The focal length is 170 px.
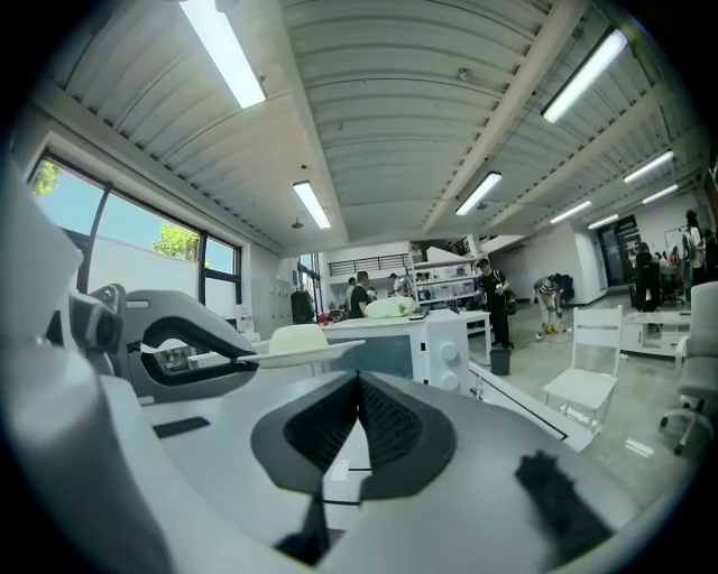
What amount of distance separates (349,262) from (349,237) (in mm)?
848

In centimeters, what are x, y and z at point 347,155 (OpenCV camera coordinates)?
(-15.9, -155.7, 169.0)

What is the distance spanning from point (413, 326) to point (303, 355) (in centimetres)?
33.4

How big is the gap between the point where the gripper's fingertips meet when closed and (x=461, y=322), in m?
0.336

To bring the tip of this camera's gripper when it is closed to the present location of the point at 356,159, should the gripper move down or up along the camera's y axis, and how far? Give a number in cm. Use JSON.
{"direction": "up", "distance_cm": 161.3}

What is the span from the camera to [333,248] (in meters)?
3.924

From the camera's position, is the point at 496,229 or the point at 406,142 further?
the point at 496,229

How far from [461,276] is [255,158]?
4.197 meters

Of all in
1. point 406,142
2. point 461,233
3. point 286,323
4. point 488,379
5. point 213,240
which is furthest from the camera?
point 461,233

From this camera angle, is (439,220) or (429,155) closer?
(429,155)

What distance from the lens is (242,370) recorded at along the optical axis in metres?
0.119

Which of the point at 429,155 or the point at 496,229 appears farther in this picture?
the point at 496,229

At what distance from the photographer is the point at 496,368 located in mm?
1629

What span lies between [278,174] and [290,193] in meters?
0.413

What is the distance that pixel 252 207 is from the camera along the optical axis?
2.333 m

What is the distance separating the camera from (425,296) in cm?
367.0

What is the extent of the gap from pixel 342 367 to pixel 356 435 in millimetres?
221

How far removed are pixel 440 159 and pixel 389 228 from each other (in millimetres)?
2077

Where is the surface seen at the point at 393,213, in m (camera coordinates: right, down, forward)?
(0.645, -1.474, 3.174)

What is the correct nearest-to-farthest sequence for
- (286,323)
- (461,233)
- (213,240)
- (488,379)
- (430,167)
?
(488,379)
(430,167)
(213,240)
(286,323)
(461,233)

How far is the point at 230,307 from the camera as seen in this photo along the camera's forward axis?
2.626 m

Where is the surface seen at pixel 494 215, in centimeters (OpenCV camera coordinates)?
(318.2, -171.7, 324.8)

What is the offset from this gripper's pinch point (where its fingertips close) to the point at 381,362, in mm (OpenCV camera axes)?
(70, 169, 367)

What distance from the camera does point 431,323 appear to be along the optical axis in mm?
370

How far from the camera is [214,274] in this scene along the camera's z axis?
2.317 metres

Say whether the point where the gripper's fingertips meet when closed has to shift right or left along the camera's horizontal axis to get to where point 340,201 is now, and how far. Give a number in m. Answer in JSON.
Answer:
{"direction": "left", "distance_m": 0.327}

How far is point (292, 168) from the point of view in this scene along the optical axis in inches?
68.84
